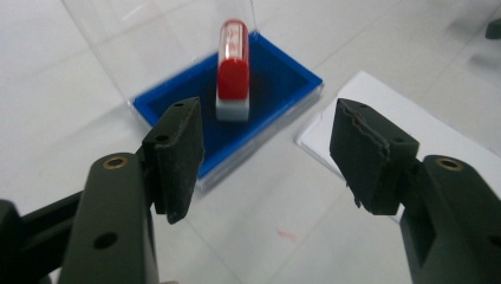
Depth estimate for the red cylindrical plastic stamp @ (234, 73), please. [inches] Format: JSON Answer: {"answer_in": 6.5}
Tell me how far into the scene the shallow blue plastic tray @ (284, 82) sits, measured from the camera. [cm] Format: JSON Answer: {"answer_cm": 21.7}
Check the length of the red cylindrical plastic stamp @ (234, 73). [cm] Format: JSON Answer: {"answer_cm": 7.0}
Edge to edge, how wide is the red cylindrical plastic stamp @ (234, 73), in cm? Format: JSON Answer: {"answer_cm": 2.0}
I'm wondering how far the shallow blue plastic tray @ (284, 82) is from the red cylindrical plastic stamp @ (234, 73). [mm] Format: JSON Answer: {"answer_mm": 65}
